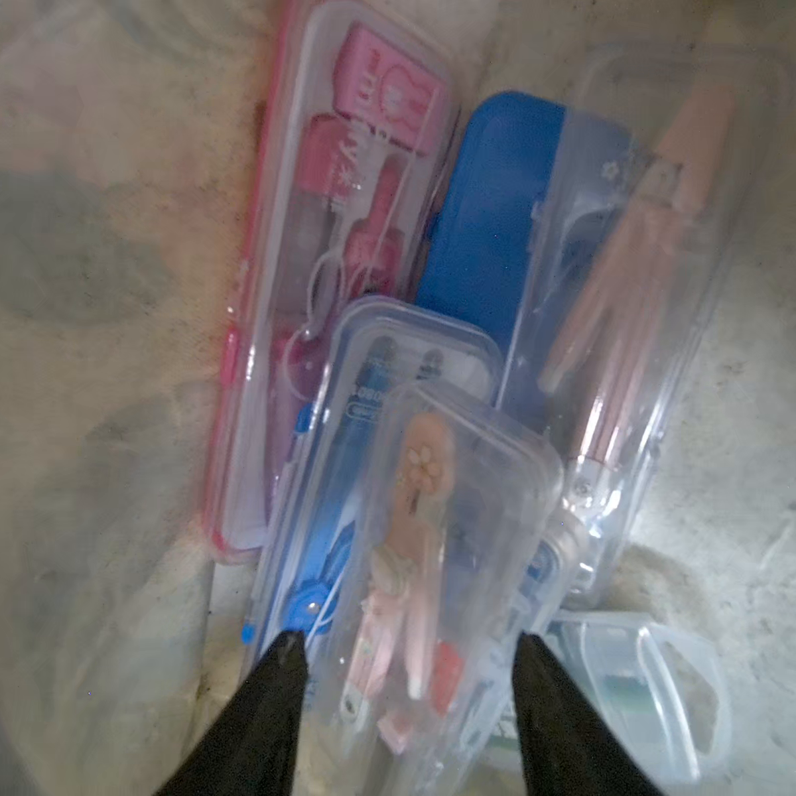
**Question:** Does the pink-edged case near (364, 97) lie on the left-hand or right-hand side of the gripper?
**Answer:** left

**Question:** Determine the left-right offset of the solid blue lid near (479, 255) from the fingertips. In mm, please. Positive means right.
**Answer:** +18

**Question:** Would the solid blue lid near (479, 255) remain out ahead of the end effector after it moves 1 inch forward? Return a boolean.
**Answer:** true

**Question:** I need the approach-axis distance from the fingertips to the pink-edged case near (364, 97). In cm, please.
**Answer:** 7.6

